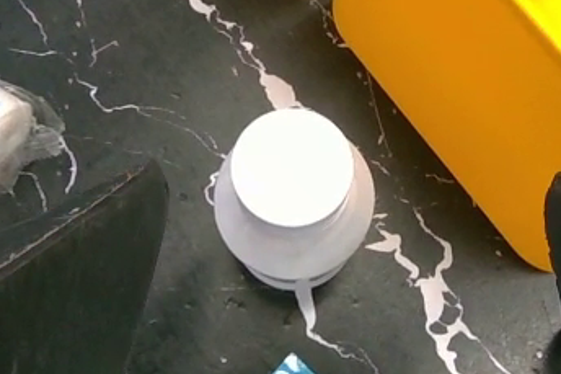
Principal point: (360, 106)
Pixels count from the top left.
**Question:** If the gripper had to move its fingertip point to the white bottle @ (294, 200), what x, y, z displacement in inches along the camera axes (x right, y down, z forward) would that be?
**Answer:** [-0.5, 0.1, -0.1]

